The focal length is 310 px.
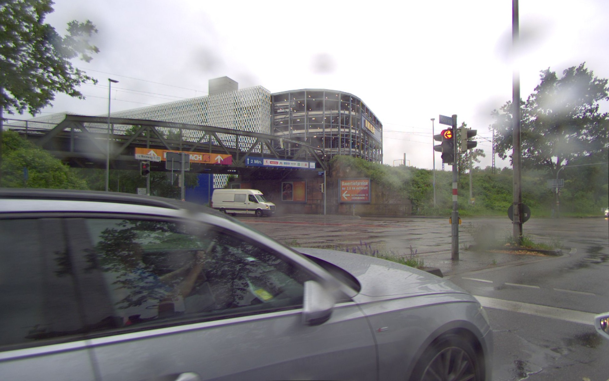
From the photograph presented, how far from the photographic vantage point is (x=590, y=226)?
16997 mm

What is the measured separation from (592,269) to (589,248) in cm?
331

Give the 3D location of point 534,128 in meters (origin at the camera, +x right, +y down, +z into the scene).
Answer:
(34.43, -9.41, 47.25)

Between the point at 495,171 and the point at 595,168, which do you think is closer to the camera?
the point at 595,168

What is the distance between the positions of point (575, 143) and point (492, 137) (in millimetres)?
13730

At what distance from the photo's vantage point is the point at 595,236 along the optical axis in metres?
12.7

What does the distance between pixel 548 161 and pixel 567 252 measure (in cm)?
5234

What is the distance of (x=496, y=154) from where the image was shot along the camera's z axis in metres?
52.8

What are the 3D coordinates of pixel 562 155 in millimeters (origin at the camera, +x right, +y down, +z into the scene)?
(35614, -4960, 43441)

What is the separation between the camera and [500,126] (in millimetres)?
52486

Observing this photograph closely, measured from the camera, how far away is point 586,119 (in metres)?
45.5

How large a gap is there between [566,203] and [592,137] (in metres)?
11.5

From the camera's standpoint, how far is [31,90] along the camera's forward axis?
34.0 feet

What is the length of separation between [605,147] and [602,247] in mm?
53335

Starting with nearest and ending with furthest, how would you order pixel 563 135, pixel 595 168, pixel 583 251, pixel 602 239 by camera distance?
pixel 583 251 → pixel 602 239 → pixel 595 168 → pixel 563 135

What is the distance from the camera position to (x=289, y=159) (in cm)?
3677

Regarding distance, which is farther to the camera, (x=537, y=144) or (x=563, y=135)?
(x=563, y=135)

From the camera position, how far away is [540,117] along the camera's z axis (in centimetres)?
4732

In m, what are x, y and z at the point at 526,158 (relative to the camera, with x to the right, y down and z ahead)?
(36.80, -5.56, 52.32)

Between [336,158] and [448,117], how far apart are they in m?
31.2

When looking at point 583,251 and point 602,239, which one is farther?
point 602,239

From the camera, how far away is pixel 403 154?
4594 centimetres

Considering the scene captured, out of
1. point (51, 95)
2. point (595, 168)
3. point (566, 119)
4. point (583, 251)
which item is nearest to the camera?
point (583, 251)
